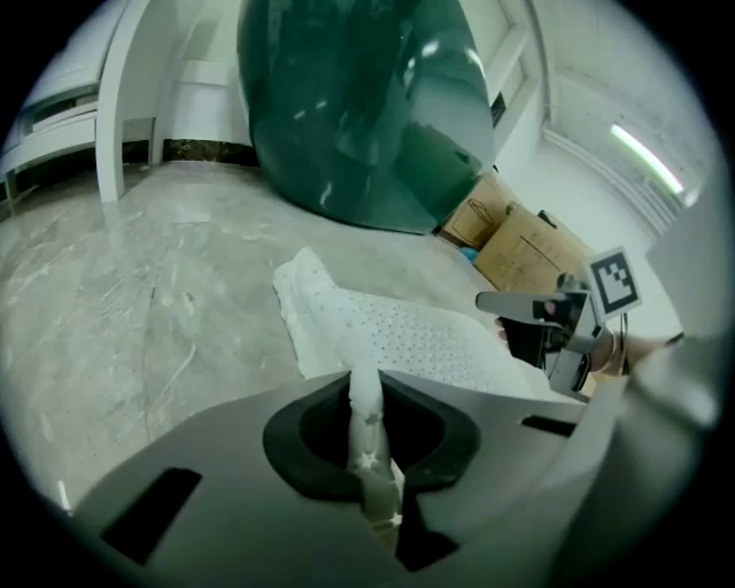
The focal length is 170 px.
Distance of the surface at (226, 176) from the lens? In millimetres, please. 431 mm
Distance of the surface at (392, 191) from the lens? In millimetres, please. 455 mm
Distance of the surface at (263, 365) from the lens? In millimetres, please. 149 mm
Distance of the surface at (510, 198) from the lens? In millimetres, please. 843 mm
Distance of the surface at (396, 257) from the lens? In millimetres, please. 485 mm
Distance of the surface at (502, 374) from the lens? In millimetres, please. 299 mm
